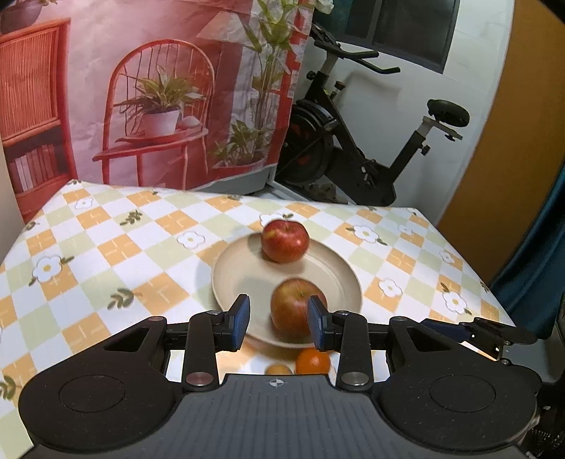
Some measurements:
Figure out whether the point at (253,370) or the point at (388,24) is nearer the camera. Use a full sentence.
Checking the point at (388,24) against the point at (253,370), the one with less depth is the point at (253,370).
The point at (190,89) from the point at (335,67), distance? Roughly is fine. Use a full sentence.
The segment joining the point at (190,89) and the point at (335,67) has a length of 102 cm.
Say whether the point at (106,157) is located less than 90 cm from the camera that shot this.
yes
